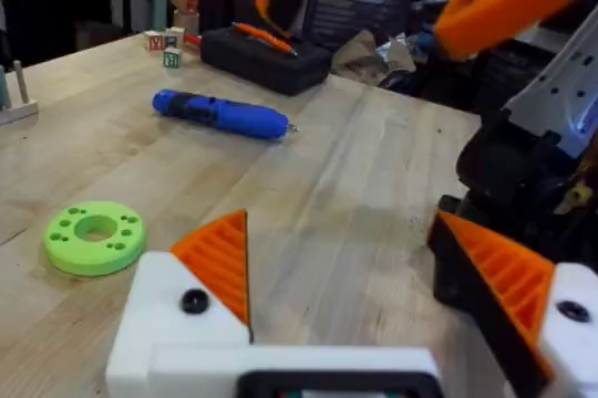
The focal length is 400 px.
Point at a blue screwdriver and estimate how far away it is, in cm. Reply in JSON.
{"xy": [222, 111], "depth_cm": 59.0}
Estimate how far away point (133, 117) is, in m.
0.61
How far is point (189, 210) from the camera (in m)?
0.45
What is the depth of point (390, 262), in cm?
43.0
